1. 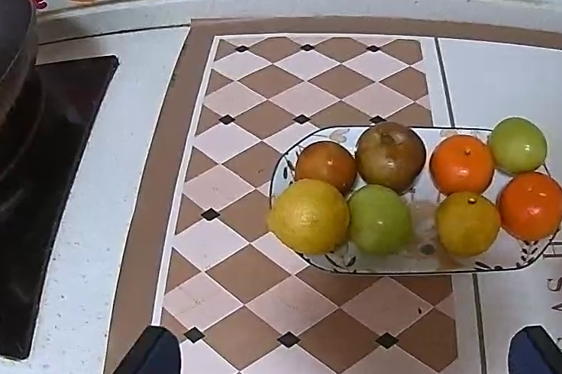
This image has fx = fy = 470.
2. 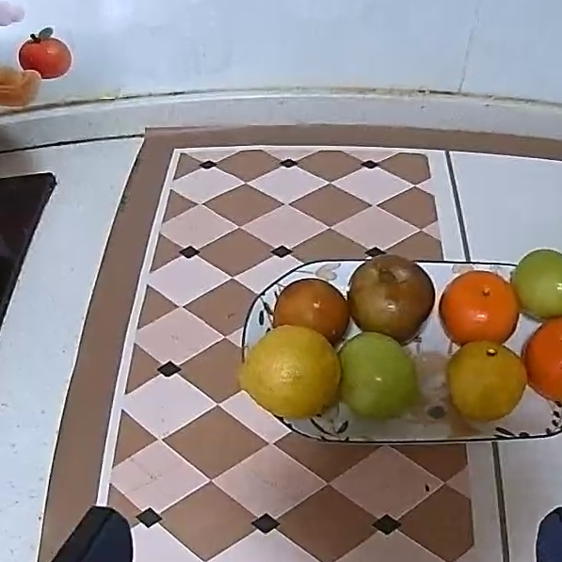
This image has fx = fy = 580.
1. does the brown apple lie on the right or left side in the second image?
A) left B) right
B
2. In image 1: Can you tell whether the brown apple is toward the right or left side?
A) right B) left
A
